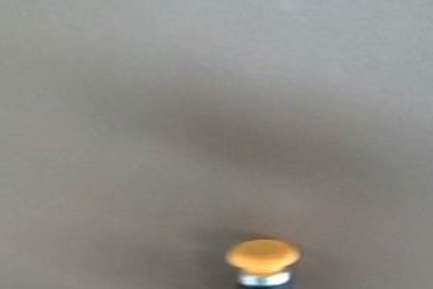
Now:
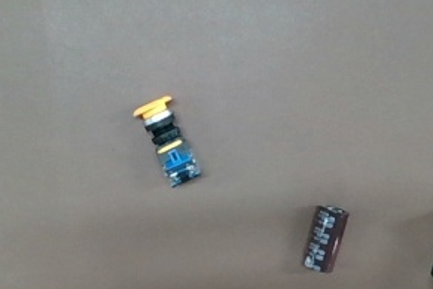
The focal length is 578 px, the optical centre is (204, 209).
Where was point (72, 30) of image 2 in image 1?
[185, 88]
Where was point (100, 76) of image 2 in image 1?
[200, 171]
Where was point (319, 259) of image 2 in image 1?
out of view
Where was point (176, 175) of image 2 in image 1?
out of view
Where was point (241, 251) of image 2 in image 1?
out of view
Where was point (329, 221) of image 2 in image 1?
out of view
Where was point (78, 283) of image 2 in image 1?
out of view
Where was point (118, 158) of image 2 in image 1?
out of view
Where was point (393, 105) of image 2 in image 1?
out of view
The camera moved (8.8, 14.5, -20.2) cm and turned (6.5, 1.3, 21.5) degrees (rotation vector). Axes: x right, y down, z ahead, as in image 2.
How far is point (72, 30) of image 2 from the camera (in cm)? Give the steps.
Same point in image 1: (185, 88)
Lens distortion: small
With the camera's turn undone = (185, 88) rotated by (-6.5, -1.3, -21.5) degrees = (142, 171)
Disparity in y = 171 − 30 = 141 px
Pixels from centre = 171 − 209 = -38 px
Depth = (focal length × move down − pixels from centre × move ahead) ÷ disparity = (578 × 14.5 − (-38) × (-20.2)) ÷ 141 = (8381 − 767.6) ÷ 141 = 7613.4 ÷ 141 = 54.0 cm
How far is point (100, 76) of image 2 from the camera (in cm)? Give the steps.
Same point in image 1: (200, 171)
Lens distortion: small
With the camera's turn undone = (200, 171) rotated by (-6.5, -1.3, -21.5) degrees = (186, 242)
Disparity in y = 242 − 76 = 166 px
Pixels from centre = 242 − 209 = 33 px
Depth = (focal length × move down − pixels from centre × move ahead) ÷ disparity = (578 × 14.5 − 33 × (-20.2)) ÷ 166 = (8381 − (-666.6)) ÷ 166 = 9047.6 ÷ 166 = 54.5 cm
